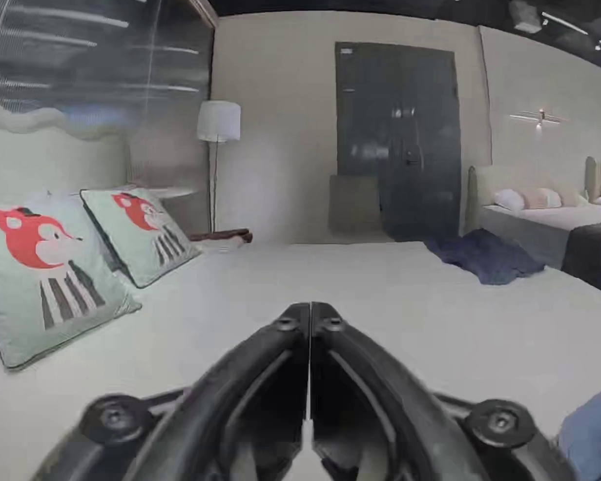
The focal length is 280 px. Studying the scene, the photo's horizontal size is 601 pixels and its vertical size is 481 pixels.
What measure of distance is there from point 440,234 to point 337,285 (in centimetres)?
255.1

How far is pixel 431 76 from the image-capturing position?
2.49 m

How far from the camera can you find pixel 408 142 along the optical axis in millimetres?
2692

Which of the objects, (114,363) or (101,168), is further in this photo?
(101,168)

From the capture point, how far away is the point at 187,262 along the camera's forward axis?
1.07 m

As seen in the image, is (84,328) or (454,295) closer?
(84,328)

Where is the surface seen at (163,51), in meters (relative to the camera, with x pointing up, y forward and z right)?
(1.398, 1.622, -1.080)

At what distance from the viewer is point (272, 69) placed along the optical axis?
255.1 centimetres

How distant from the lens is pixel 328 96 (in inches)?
102.45

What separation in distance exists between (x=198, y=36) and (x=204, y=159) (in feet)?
4.26

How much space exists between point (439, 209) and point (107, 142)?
308.1 cm

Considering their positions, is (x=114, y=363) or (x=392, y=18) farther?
(x=392, y=18)

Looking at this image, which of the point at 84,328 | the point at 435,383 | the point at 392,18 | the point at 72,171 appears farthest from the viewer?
the point at 392,18

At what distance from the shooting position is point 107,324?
0.57 meters

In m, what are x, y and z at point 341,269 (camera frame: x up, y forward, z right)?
(-0.108, 0.997, 0.148)

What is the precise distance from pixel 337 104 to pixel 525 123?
8.031ft

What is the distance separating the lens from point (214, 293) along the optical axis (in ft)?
2.66

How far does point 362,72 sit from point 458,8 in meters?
1.69

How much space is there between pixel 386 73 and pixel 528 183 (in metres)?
2.10

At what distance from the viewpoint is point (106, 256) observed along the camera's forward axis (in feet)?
2.77

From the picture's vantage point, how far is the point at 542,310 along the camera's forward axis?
537mm

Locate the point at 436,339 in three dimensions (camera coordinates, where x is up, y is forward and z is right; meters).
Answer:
(-0.221, 0.531, 0.283)

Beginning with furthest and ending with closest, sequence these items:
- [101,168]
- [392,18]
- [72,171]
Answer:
[392,18]
[101,168]
[72,171]
